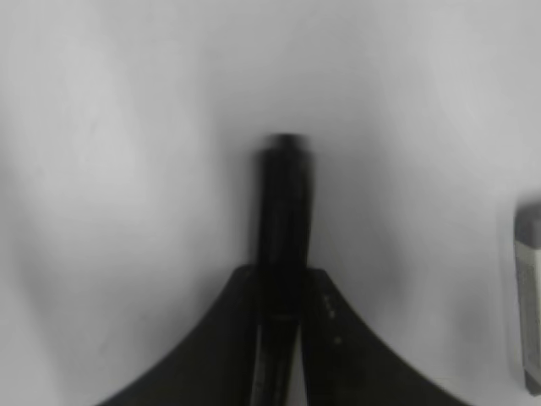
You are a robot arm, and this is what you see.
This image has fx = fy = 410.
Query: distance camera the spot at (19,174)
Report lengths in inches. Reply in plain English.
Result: Around 4 inches.
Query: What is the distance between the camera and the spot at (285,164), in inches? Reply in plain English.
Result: The spot at (285,164) sits about 4 inches away.
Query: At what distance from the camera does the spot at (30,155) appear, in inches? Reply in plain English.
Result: Somewhere near 4 inches.
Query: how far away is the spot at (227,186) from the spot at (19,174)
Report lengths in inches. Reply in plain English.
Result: The distance is about 2 inches.
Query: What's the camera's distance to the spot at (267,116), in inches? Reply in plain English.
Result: I'd estimate 4 inches.
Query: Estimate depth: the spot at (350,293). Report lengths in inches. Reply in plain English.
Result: Somewhere near 5 inches.
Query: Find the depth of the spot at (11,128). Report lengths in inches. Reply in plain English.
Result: About 4 inches from the camera.
